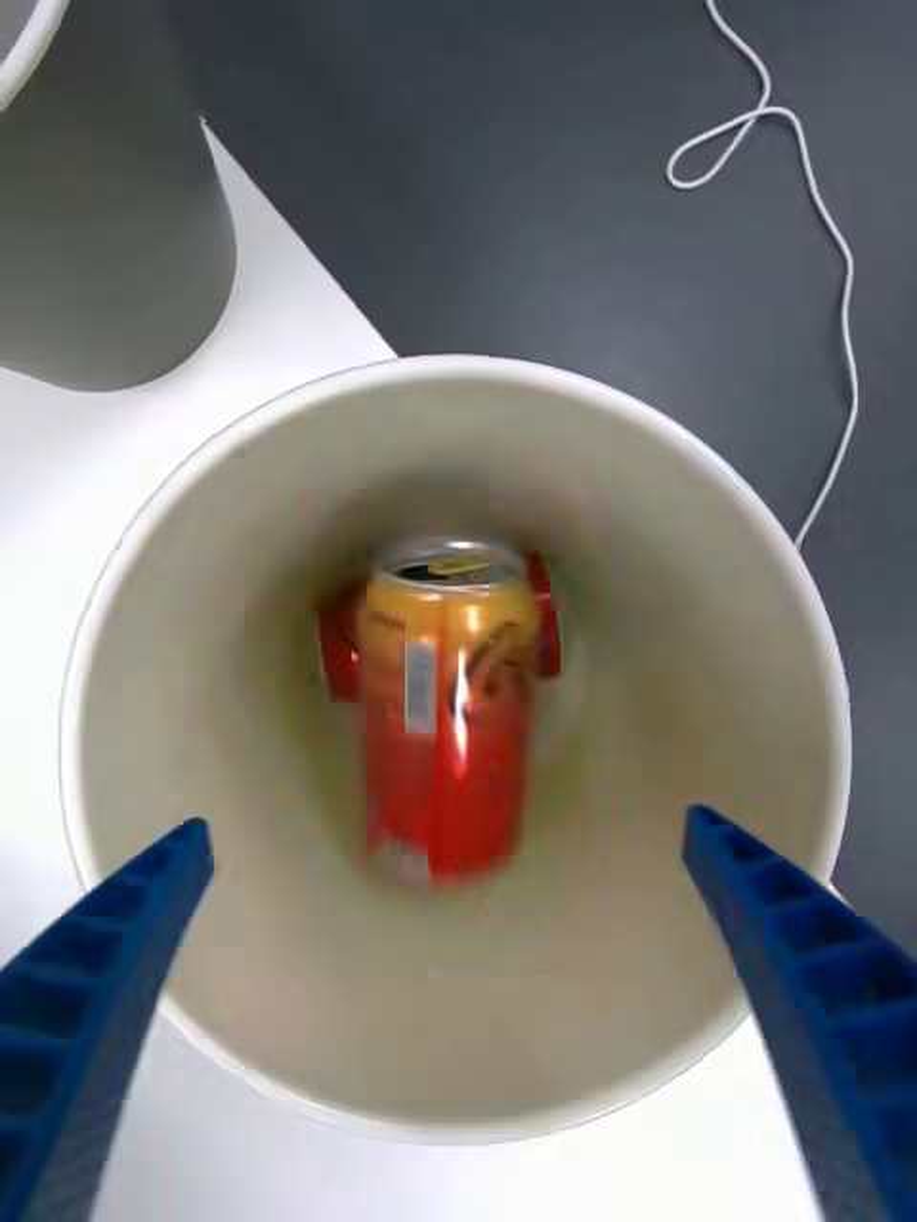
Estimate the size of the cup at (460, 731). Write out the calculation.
Actual span ≈ 19.7 cm
Opposite edges: (250, 1080), (653, 411)
Apparent span = √((653 − 250)² + (1080 − 411)²) = 781 px
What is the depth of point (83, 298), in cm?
29.3
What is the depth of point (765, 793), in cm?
22.3
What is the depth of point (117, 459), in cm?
43.3
